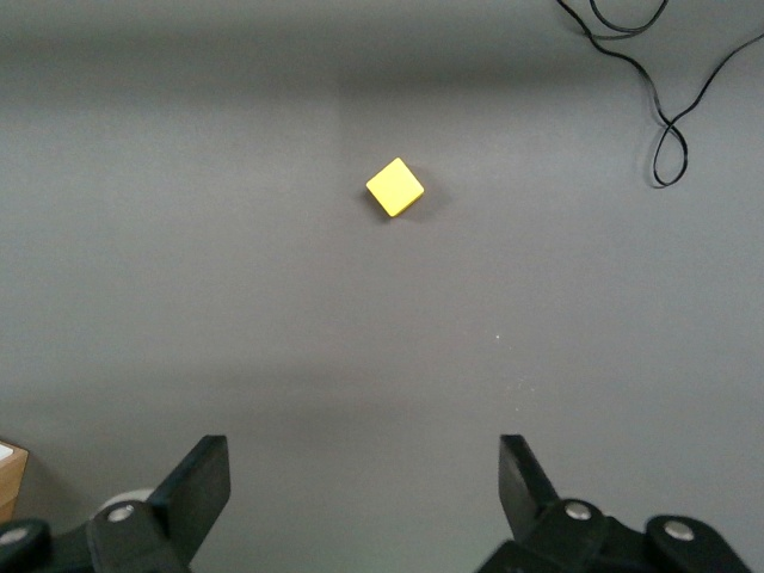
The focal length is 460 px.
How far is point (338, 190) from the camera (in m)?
0.597
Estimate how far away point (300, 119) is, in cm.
58.9
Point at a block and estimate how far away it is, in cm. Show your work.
Pixel: (394, 188)
Edges: (377, 203), (414, 173)
Span in the image = sqrt((414 - 377)^2 + (203 - 173)^2) = 48 px
Actual span: about 5.6 cm
Depth = focal length * actual span / span in the image = 460 * 5.6 / 48 = 53.7 cm
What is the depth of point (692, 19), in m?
0.543
